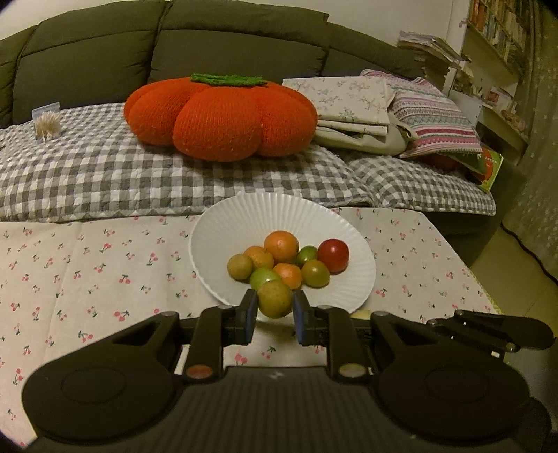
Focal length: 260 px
- What's the straight distance from point (202, 67) over to point (469, 222)? Measure in inches.
- 38.8 inches
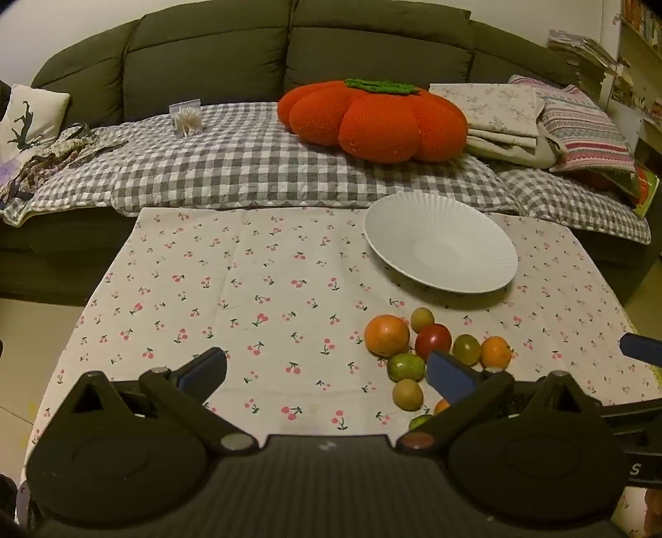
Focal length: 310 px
- What's the straight distance from point (85, 320) over to point (353, 175)? Measure in inches.
- 17.6 inches
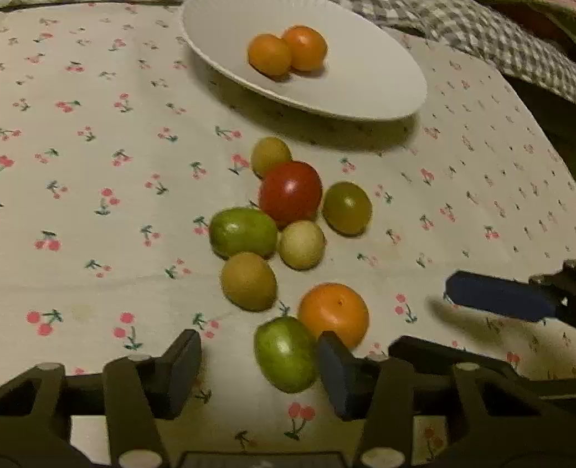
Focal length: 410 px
- What's the straight distance from point (286, 253) over to point (232, 440)? Measure in inches.
- 4.0 inches
